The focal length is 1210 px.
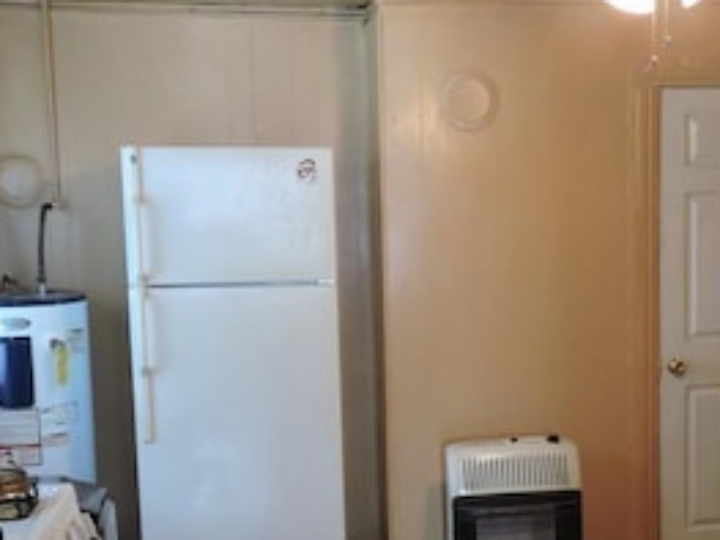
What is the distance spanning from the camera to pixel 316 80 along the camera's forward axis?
16.7ft

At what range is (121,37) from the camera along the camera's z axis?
501 cm

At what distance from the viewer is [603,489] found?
16.0 feet

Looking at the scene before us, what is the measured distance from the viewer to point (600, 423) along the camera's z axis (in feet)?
16.1

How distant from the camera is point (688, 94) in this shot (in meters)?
4.89

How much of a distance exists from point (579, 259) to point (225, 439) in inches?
61.8

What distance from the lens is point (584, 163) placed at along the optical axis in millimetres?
4853

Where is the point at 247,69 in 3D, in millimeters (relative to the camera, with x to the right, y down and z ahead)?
(-433, -789, 5075)

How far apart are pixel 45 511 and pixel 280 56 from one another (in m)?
3.01

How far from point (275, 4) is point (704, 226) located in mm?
1940

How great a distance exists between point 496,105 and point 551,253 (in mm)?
618

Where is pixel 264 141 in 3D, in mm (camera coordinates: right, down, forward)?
(-375, -512, 5100)

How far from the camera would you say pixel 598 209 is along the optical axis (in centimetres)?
487

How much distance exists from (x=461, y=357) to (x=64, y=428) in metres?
1.51

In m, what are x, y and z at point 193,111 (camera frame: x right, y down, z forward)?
(-0.65, -0.62, 5.07)

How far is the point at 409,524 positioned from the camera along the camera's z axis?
481cm

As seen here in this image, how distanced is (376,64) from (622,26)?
1001mm

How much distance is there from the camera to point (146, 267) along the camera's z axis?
443 cm
